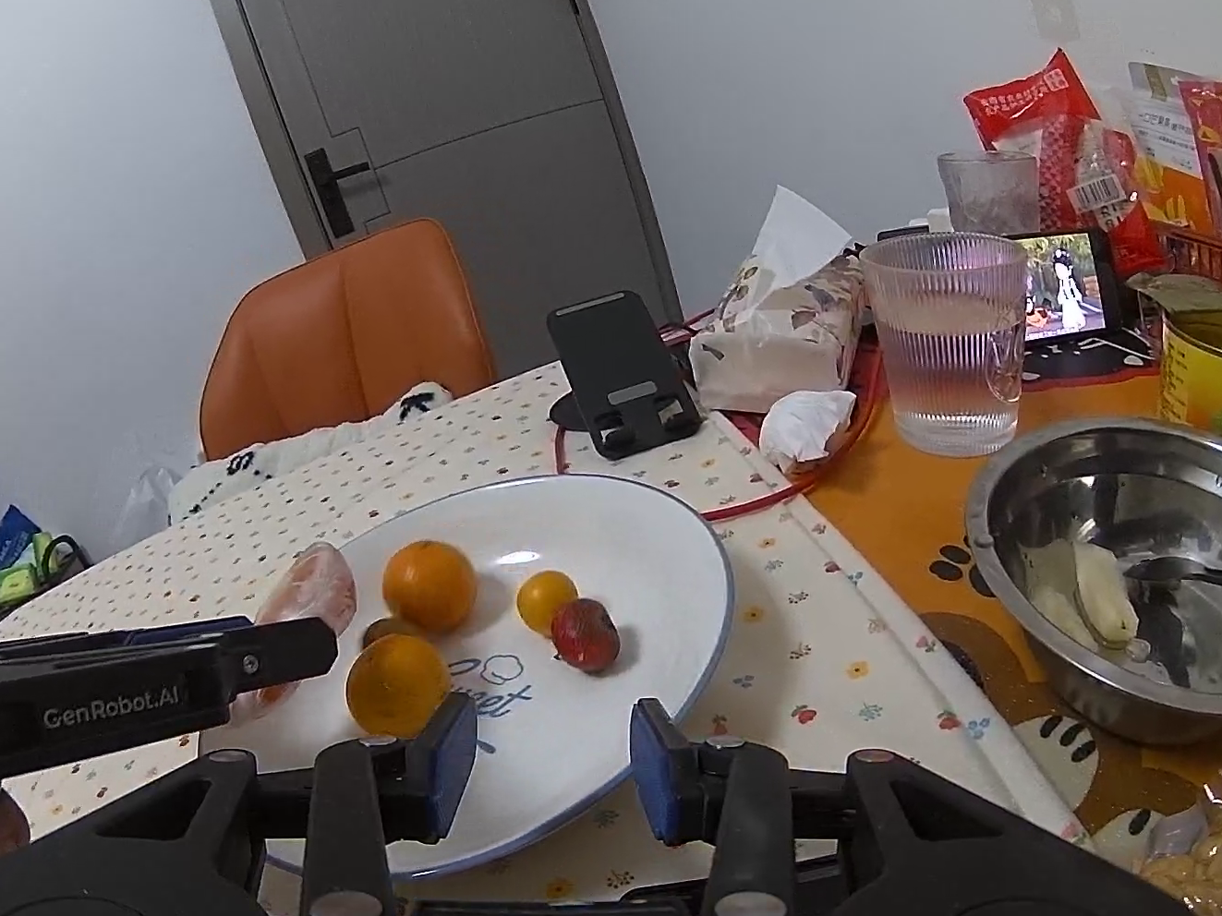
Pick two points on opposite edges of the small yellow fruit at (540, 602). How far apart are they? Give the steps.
True span ~ 2.5 cm
Opposite edges: (525, 624), (562, 572)
Apparent span = sqrt((562 - 525)**2 + (624 - 572)**2) = 64 px
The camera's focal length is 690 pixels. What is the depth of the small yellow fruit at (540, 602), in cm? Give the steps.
Distance from the camera = focal length * true span / apparent span = 690 * 2.5 / 64 = 27.0 cm
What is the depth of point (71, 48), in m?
1.10
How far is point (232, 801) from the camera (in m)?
0.07
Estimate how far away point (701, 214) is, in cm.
140.5
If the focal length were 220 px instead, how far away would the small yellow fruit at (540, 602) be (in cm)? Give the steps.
Distance from the camera = focal length * true span / apparent span = 220 * 2.5 / 64 = 8.6 cm
